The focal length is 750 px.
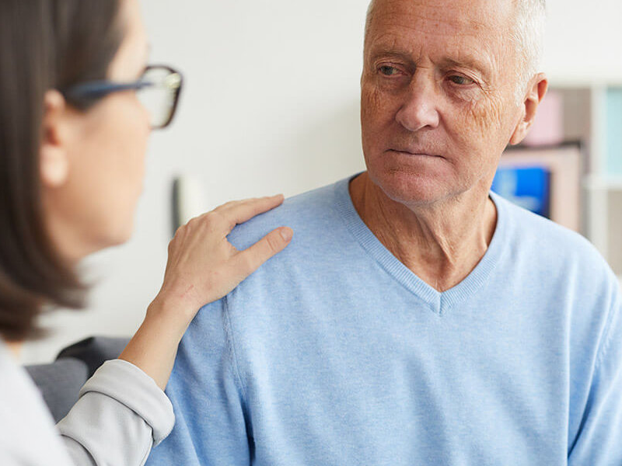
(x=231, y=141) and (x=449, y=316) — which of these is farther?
(x=231, y=141)

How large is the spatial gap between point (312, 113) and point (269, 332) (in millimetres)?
2494

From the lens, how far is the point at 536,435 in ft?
3.69

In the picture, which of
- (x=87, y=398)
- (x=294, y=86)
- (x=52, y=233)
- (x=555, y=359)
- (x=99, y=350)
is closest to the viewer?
(x=52, y=233)

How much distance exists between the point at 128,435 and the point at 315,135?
8.71 ft

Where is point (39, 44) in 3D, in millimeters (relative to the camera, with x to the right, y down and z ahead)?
(-208, -145, 595)

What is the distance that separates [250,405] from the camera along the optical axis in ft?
3.46

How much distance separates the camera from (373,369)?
3.59 feet

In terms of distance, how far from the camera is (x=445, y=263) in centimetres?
116

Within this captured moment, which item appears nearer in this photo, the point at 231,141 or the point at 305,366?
the point at 305,366

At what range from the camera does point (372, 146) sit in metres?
1.09

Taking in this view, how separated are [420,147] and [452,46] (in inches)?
5.7

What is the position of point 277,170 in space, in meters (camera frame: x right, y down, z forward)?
(-0.15, -0.29, 3.49)

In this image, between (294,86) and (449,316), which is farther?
(294,86)

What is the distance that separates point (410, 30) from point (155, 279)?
2693 millimetres

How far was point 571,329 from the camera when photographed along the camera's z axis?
1.17 m

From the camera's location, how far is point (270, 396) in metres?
1.07

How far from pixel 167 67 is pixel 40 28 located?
7.1 inches

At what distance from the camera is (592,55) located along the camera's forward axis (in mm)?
3371

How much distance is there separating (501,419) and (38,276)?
737 mm

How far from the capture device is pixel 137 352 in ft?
3.20

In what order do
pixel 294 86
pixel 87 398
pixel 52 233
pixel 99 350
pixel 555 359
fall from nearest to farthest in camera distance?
1. pixel 52 233
2. pixel 87 398
3. pixel 555 359
4. pixel 99 350
5. pixel 294 86

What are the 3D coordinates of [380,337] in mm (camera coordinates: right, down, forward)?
(103, 154, 1101)
